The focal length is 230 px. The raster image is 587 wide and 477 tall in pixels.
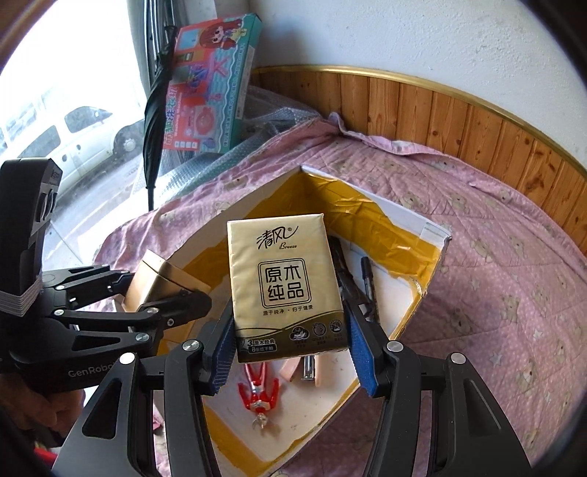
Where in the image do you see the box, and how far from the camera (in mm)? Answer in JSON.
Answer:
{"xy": [433, 235], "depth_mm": 216}

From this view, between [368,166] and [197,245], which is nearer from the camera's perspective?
[197,245]

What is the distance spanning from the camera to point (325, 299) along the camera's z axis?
102 millimetres

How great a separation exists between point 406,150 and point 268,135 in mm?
392

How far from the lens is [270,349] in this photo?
9.2 cm

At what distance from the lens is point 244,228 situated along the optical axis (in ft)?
0.381

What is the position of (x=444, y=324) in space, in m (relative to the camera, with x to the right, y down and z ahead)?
(0.211, 0.112, 0.244)

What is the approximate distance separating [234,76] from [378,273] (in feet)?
2.098

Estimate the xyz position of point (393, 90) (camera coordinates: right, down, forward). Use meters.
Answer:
(0.267, -0.394, 0.442)

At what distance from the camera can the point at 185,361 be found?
0.217ft

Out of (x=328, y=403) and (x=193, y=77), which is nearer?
(x=328, y=403)

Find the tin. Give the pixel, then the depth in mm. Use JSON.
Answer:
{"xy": [161, 279], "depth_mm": 128}

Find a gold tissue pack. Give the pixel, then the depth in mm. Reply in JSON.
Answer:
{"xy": [284, 283], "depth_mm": 104}

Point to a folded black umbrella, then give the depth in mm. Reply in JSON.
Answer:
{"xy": [156, 106], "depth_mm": 485}

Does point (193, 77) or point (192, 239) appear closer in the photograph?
point (192, 239)

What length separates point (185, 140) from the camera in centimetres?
62.9

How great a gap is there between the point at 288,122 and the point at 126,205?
0.533 metres

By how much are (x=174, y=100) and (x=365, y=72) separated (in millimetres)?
602

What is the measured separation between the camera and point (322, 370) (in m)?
0.235

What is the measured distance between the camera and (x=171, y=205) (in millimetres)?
464

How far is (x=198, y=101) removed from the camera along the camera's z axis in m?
0.564
